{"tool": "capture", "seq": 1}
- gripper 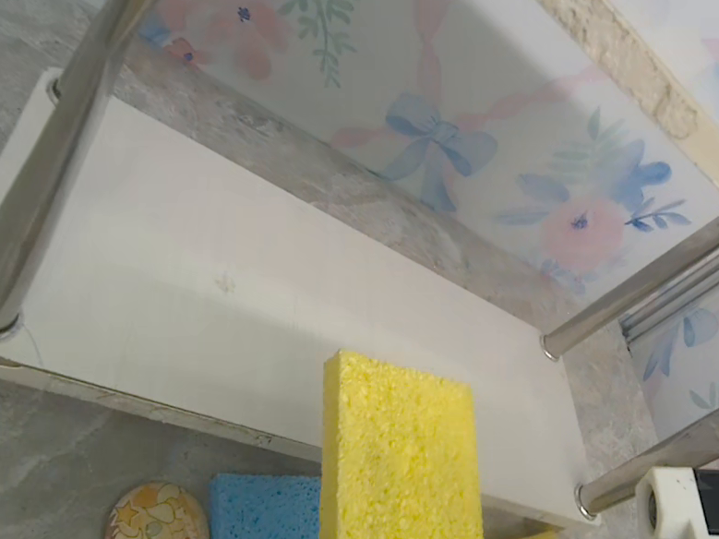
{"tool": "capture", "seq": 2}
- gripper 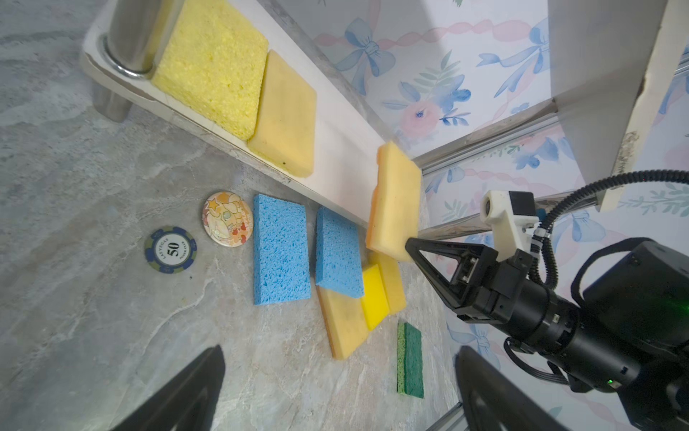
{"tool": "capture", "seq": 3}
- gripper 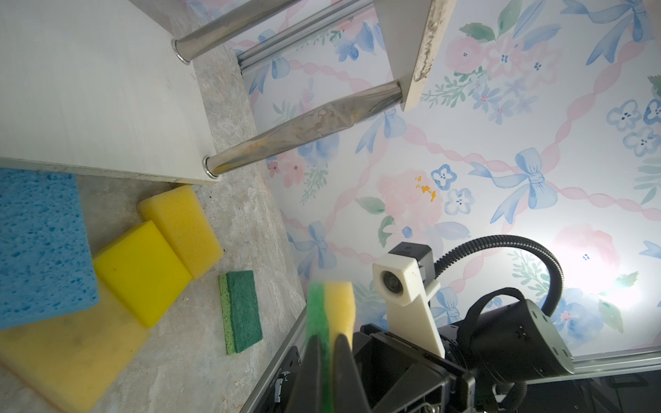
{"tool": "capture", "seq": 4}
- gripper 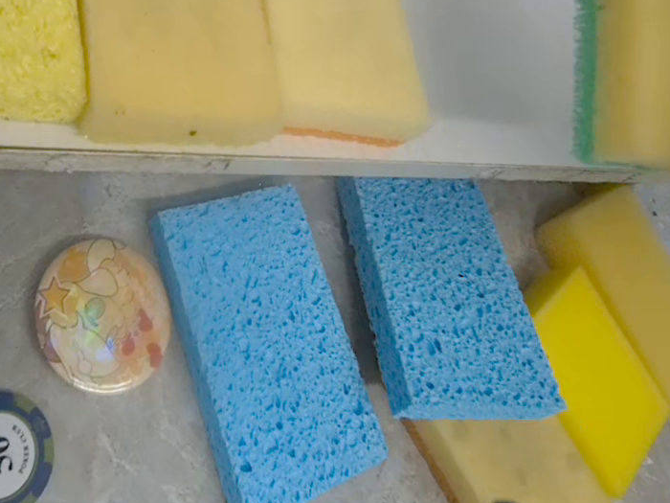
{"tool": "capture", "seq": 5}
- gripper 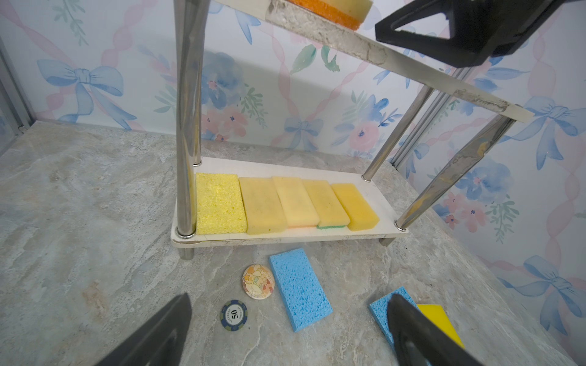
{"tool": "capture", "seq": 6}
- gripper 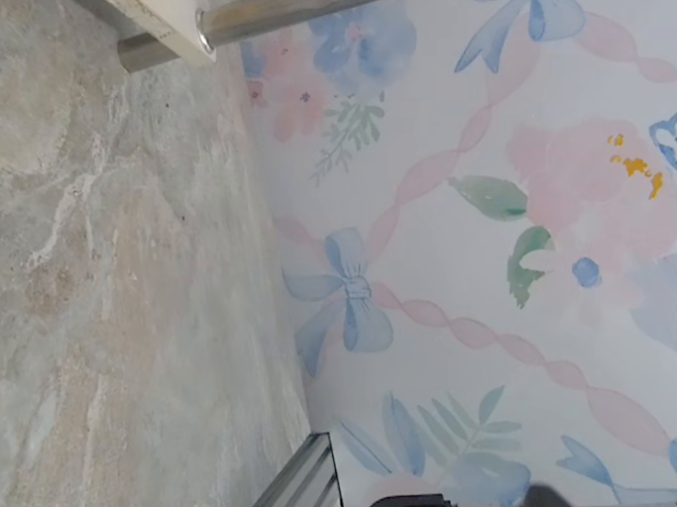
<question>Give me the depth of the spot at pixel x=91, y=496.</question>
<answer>349 millimeters</answer>
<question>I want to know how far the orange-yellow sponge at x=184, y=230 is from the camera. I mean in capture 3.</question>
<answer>307 millimeters</answer>
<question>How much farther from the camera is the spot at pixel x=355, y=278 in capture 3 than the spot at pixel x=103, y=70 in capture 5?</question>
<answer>256 millimeters</answer>
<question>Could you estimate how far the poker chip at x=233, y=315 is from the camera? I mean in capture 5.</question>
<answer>310 millimeters</answer>
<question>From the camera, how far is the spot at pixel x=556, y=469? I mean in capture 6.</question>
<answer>820 millimeters</answer>
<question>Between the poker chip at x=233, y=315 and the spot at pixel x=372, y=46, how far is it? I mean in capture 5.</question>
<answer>360 millimeters</answer>
